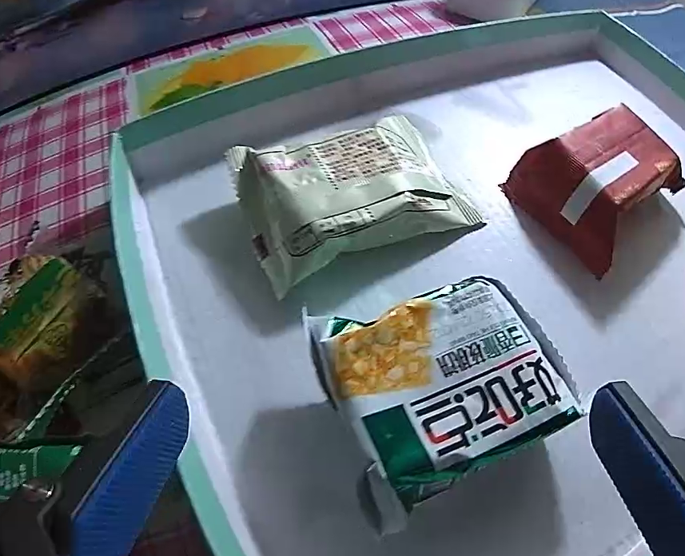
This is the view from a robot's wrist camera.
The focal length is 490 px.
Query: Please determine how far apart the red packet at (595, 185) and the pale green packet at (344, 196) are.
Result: 9.6 cm
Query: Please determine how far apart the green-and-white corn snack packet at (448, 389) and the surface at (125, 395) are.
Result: 11.1 cm
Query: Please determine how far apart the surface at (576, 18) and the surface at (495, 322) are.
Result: 22.6 cm
